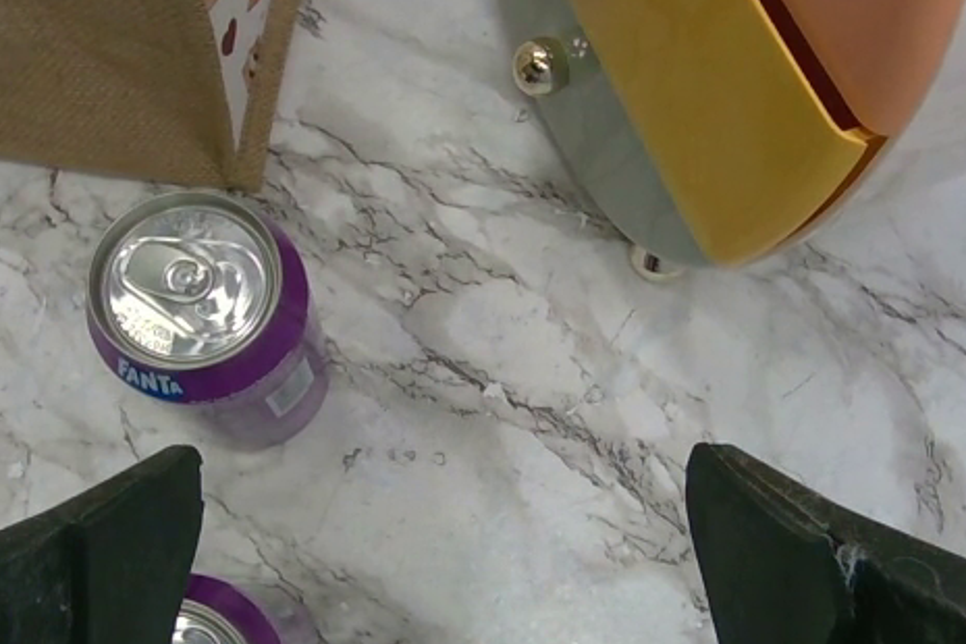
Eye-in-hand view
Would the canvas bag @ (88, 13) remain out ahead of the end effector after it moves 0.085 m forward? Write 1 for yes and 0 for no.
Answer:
1
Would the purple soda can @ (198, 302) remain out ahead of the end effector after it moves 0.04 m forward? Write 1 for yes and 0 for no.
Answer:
1
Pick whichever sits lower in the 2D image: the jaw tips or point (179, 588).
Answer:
point (179, 588)
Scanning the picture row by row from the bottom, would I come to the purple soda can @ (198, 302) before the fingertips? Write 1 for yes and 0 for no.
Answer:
0
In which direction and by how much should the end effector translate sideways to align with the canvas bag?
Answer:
0.123 m left
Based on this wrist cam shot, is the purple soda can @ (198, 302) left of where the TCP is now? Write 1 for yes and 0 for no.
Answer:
1
